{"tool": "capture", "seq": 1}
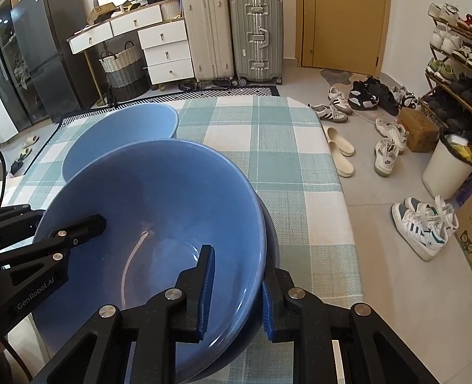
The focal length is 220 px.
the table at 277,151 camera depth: 30.7 cm
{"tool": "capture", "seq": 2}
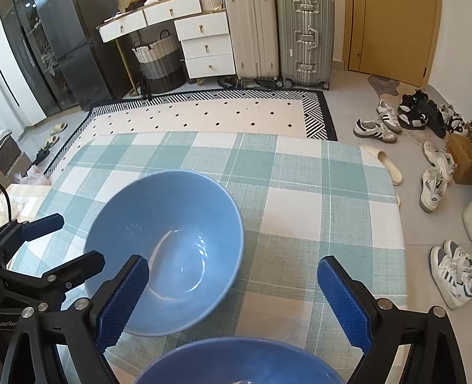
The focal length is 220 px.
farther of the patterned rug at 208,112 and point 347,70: point 347,70
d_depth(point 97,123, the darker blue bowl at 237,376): 127.2 cm
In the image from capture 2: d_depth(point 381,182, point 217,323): 7.5 cm
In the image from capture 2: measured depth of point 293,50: 108.6 cm
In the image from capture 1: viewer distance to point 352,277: 18.6 cm
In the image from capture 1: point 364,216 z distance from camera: 69.1 cm
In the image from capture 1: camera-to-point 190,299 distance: 7.3 cm
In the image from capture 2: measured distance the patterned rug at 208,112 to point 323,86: 77.9 cm
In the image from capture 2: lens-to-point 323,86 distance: 124.8 cm
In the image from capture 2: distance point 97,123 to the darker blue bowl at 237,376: 182.7 cm
